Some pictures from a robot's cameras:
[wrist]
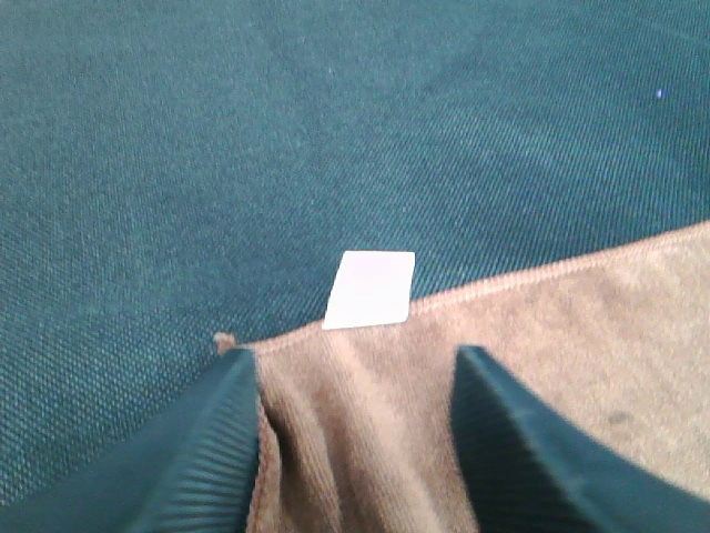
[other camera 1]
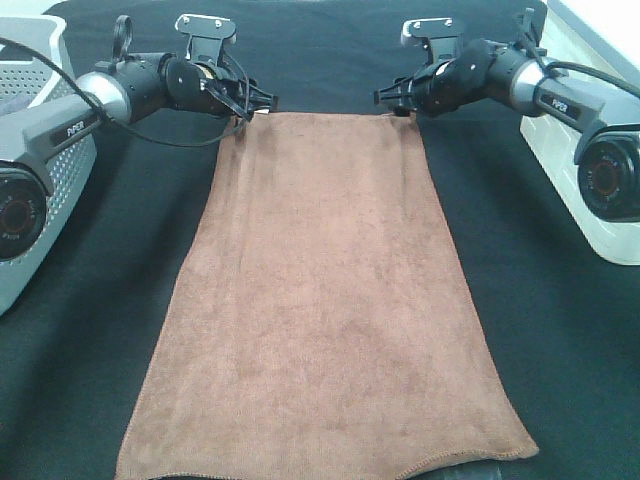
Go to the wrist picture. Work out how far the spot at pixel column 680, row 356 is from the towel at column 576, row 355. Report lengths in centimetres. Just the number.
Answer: 3.6
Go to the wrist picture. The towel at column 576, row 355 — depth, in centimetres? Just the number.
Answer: 19.2
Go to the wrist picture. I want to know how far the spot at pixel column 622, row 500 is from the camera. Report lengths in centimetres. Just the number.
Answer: 6.5
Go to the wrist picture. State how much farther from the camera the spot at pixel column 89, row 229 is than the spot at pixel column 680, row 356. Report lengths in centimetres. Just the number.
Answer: 3.2
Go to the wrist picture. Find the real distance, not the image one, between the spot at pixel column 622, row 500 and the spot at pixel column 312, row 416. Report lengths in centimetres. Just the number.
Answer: 12.3
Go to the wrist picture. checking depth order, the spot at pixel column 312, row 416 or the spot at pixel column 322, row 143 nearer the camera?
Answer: spot at pixel column 312, row 416
